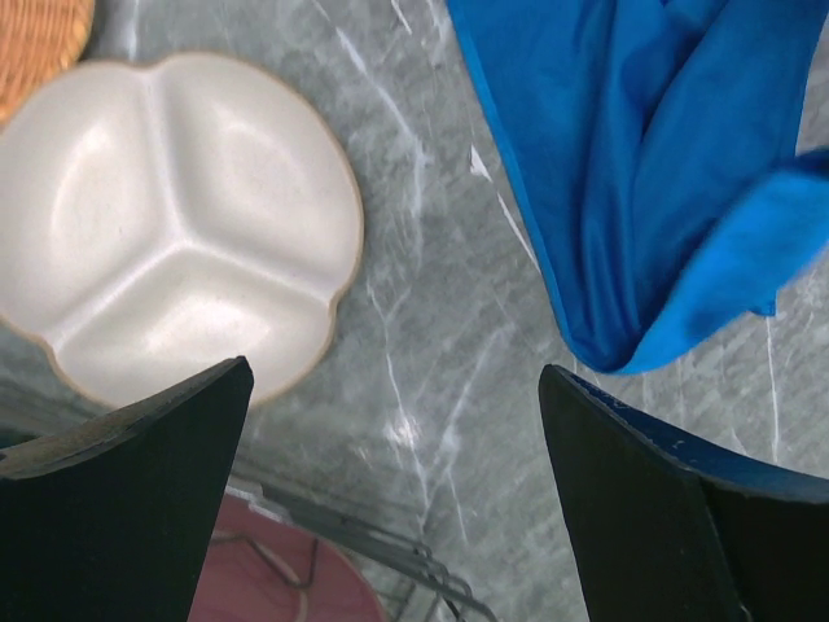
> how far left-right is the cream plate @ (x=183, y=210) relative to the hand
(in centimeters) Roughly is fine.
Should be 13 centimeters left.
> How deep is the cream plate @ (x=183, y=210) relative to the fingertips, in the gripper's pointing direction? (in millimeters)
Approx. 148 millimeters.
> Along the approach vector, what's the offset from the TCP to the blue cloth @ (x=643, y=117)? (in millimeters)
210 millimeters in the pointing direction.
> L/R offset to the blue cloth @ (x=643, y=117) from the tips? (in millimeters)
Just about 144 millimeters right.
